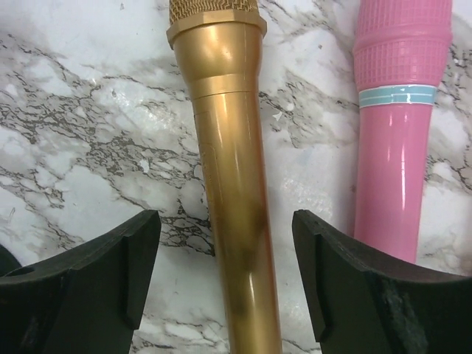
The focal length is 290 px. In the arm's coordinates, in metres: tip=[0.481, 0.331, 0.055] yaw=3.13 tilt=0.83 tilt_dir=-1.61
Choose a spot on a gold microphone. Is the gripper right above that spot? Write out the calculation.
Gold microphone: at (234, 192)
Going straight down, the gripper lands at: (226, 216)
Error right in the picture ~ 0.005 m
Error up in the picture ~ 0.014 m
Picture right, in the arm's axes = (cos(yaw), sin(yaw)) = (cos(3.13), sin(3.13)) = (-1.000, 0.012)
Picture up, in the arm's axes = (-sin(yaw), cos(yaw)) = (-0.012, -1.000)
Move = error right * picture right + error up * picture up = 0.005 * (-1.000, 0.012) + 0.014 * (-0.012, -1.000) = (-0.005, -0.014) m
Target = tip + move = (0.481, 0.331) + (-0.005, -0.014) = (0.476, 0.317) m
Distance to move = sqrt((-0.005)**2 + (-0.014)**2) = 0.015 m
Lined up (within 0.02 m)? 0.015 < 0.02, so yes
